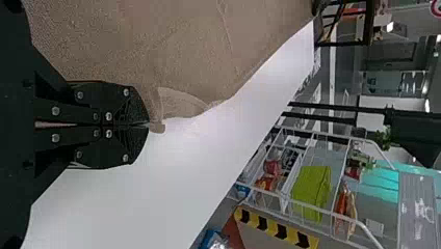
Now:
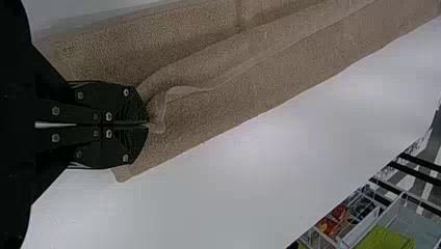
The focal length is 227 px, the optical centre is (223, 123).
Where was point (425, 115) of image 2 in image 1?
[308, 52]
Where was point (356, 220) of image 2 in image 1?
[286, 172]
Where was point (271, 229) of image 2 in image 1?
[202, 179]
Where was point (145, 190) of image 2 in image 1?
out of view
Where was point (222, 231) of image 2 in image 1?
[141, 191]
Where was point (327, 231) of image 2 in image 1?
[267, 188]
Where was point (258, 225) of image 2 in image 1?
[185, 176]
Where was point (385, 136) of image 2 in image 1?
[282, 71]
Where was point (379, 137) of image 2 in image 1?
[277, 72]
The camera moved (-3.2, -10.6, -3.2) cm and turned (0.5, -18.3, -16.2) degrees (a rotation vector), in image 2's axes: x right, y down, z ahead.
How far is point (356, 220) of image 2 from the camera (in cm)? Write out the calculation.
Match in image 1: (286, 172)
Lens distortion: small
Corrected for the turn = (286, 172) rotated by (-0.5, 18.3, 16.2) degrees = (354, 211)
Parallax in y = 211 - 220 = -9 px, too small to triangulate
Depth ~ 185.2 cm
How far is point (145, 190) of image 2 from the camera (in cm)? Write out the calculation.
Match in image 1: out of view, so can't triangulate
Depth ~ 28.2 cm
